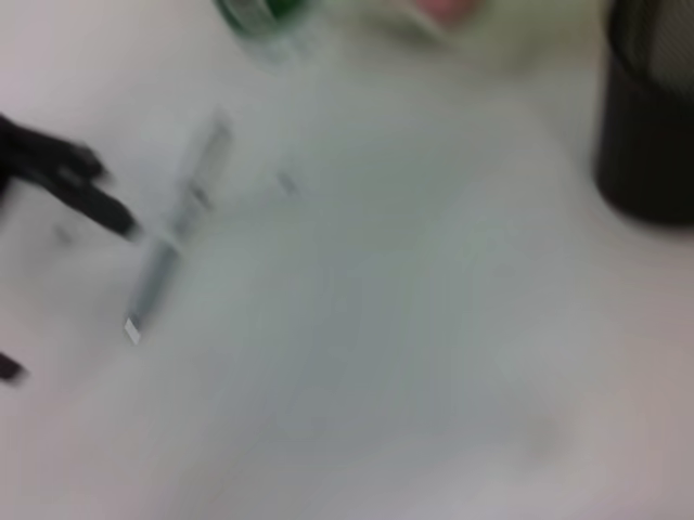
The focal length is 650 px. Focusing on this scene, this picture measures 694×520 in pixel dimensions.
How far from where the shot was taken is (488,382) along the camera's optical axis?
0.944ft

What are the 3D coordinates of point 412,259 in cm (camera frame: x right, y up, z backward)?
(2.9, 0.1, -32.4)

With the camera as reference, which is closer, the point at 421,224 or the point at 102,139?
the point at 421,224

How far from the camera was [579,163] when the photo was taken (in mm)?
321

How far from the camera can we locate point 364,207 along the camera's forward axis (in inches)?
13.56

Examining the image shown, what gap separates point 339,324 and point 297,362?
27 mm

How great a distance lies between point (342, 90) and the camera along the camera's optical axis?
0.384m

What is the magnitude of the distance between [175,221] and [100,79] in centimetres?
14.8

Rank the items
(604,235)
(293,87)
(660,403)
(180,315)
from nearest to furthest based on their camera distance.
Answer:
(660,403), (604,235), (180,315), (293,87)

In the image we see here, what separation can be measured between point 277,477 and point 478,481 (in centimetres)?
9.0

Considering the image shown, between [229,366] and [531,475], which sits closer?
[531,475]

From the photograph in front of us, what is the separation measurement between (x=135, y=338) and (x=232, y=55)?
192mm

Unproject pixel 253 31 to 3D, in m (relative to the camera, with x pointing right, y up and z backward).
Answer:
(-0.059, 0.134, -0.385)

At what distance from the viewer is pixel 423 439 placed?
11.24 inches

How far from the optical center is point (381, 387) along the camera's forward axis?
0.300 metres

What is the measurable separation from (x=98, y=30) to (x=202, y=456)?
323 mm

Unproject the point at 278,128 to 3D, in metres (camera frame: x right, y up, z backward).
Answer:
(-0.045, 0.078, -0.385)

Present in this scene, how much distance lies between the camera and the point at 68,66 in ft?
1.523

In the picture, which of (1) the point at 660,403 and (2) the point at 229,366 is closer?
(1) the point at 660,403

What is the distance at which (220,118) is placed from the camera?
1.312 ft

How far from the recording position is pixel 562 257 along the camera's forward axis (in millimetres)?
303

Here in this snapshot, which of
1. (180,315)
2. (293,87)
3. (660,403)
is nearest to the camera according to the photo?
(660,403)

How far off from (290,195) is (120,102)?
153 mm
